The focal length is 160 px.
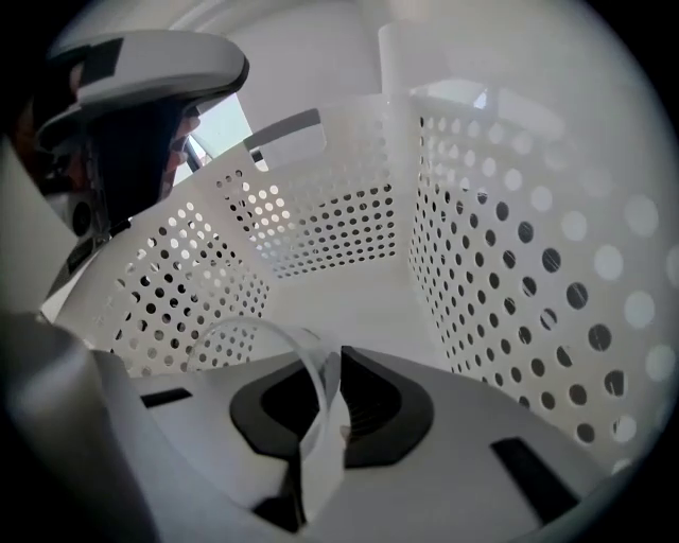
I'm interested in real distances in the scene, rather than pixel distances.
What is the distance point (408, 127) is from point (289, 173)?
0.133 m

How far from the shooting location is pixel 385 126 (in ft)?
0.401

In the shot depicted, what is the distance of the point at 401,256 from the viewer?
248 mm

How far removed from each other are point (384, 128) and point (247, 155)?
14.4 cm

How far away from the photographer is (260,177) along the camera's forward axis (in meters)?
0.158

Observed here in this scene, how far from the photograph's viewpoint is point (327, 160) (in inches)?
5.90

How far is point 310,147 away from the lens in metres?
1.098

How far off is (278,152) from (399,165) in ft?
4.598

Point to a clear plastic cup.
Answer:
(256, 321)

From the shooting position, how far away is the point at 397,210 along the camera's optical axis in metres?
0.195

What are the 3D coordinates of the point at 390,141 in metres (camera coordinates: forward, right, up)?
(0.132, 0.051, 0.129)

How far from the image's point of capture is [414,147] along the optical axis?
0.133 meters

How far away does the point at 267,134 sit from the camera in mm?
124

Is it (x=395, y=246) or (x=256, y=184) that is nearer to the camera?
(x=256, y=184)

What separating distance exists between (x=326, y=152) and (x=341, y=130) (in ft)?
0.085

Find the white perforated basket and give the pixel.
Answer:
(499,245)

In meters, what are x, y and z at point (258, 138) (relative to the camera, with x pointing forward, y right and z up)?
(0.126, -0.083, 0.134)
